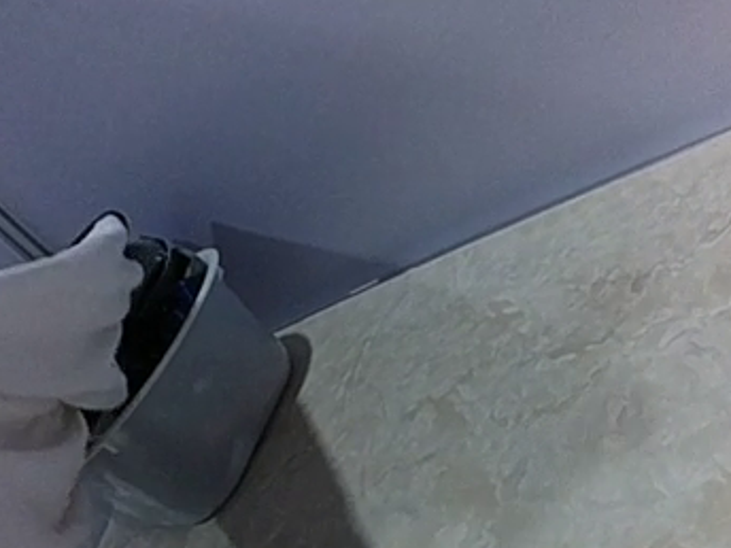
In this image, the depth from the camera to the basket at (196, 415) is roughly 0.65 metres.
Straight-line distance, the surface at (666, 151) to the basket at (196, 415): 0.48 metres.
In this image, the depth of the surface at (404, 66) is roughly 0.62 metres.
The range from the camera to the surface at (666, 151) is 0.59 metres.
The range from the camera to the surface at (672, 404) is 0.39 metres.
